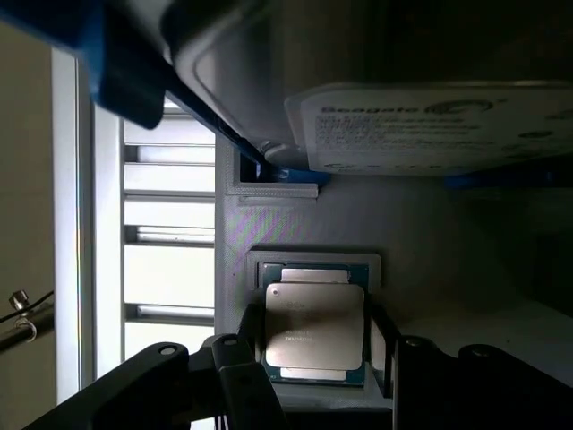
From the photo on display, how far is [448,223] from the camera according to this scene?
15.6 centimetres

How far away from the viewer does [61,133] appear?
0.170 metres

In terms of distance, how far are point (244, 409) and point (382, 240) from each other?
10.7cm

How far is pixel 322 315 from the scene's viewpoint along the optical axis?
0.148 metres

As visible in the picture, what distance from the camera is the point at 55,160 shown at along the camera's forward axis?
17.2 cm

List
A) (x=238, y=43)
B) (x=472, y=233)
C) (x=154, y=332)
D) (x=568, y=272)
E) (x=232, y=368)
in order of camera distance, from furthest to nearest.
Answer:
1. (x=154, y=332)
2. (x=472, y=233)
3. (x=568, y=272)
4. (x=232, y=368)
5. (x=238, y=43)

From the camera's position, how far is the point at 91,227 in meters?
0.178

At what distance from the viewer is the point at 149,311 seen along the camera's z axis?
0.590 feet

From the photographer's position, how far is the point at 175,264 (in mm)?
175

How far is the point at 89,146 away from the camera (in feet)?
0.569

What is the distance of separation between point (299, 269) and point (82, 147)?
0.122 metres

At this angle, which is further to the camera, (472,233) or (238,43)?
(472,233)

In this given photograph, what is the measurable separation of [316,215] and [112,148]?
105 millimetres

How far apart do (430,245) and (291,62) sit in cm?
14.1

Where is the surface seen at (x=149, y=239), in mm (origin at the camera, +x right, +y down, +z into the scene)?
(-68, 10, 177)

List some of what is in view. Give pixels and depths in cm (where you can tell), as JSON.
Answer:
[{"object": "silver hard drive", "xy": [431, 125]}, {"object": "cpu", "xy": [313, 326], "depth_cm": 14.8}, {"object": "grey holder", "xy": [296, 215], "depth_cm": 16.1}]

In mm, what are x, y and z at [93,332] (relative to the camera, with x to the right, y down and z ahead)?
(-100, 59, 182)

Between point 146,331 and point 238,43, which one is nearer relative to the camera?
point 238,43
